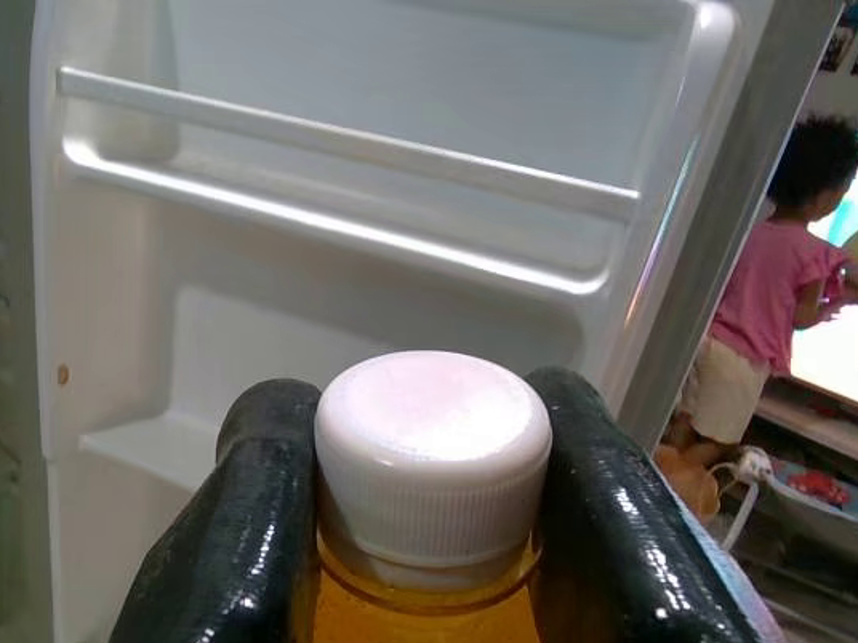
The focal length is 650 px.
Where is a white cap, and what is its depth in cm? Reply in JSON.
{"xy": [434, 429], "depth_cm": 7.3}
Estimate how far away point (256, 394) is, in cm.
8.7
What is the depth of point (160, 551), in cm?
6.3
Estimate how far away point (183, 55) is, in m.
0.407
